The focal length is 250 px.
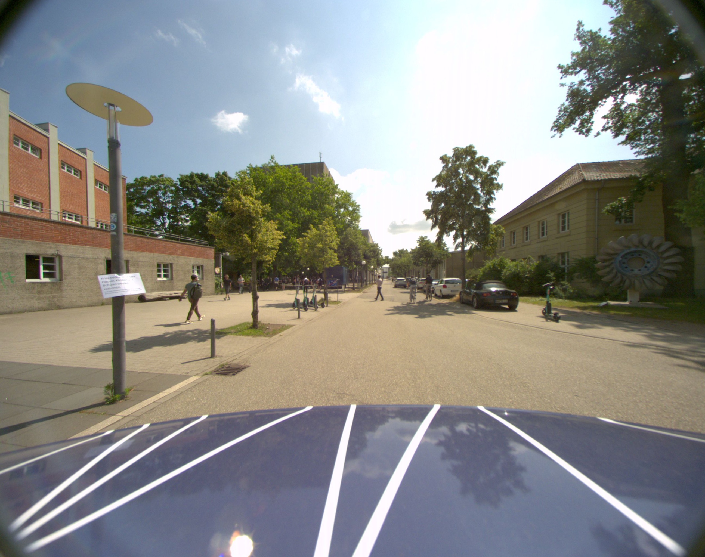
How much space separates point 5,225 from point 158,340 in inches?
384

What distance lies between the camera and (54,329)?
7.91 m

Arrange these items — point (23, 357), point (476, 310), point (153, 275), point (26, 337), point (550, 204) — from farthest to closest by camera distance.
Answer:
point (550, 204) → point (153, 275) → point (476, 310) → point (26, 337) → point (23, 357)

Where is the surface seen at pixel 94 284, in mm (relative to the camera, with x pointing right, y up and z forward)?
(-13386, -141, 12757)

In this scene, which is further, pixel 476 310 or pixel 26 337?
pixel 476 310

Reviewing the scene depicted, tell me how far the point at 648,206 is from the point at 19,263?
34158 mm

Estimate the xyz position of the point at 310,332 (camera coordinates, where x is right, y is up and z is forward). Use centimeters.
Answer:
(-139, -166, 797)

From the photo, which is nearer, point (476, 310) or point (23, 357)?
point (23, 357)

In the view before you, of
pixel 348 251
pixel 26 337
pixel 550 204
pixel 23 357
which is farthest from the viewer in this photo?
pixel 348 251

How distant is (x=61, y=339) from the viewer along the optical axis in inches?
264

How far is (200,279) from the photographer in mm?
20232

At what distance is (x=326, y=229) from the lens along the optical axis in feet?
52.5

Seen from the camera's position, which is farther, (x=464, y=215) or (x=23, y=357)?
(x=464, y=215)

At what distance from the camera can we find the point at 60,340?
660 cm

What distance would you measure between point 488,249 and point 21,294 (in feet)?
75.6

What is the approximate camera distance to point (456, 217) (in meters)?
13.4

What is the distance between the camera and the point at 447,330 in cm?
756

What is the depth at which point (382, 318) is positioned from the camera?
33.3 feet

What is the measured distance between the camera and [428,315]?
10.5 m

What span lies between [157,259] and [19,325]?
8.50m

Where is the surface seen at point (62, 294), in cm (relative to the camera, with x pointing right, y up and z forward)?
(-1356, -60, 1152)

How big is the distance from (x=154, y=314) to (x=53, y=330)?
3430mm

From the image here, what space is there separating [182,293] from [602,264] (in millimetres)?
20638
